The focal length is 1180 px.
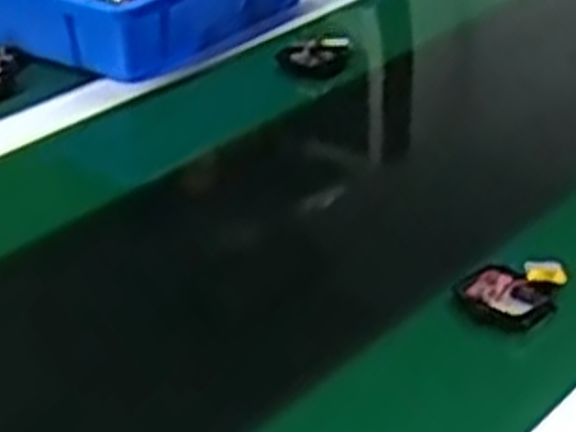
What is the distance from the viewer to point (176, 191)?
1.691 meters

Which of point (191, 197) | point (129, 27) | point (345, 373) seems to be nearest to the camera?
point (345, 373)

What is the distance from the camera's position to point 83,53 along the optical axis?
2.789 feet

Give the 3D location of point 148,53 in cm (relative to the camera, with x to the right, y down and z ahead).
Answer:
(-10.0, -11.7, 84.8)

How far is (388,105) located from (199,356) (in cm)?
112.2

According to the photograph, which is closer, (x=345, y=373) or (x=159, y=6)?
(x=345, y=373)

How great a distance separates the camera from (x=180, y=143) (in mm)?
874

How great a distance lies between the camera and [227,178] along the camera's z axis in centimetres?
172.1

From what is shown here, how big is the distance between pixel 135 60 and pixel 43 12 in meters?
0.077

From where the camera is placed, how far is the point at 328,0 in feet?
3.280

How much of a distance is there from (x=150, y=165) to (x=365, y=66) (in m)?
1.852

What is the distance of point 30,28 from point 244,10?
0.547 ft

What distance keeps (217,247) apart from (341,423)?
1.100m

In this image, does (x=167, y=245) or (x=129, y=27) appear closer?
(x=129, y=27)

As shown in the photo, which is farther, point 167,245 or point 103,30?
point 167,245

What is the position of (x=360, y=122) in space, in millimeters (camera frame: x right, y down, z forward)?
(169, -220, 2786)

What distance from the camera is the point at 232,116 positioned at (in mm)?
874

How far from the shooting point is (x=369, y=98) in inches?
107.96

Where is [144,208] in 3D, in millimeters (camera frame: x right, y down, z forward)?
(-202, -11, 1671)

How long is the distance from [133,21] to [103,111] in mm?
66

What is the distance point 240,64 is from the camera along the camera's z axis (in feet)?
2.835

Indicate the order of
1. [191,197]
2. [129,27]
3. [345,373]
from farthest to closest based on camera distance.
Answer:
[191,197]
[129,27]
[345,373]
